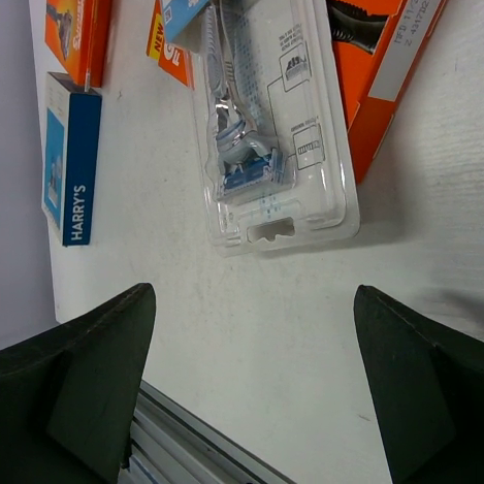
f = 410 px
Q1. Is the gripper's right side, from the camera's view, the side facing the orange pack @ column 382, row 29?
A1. yes

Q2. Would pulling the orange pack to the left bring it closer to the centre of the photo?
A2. yes

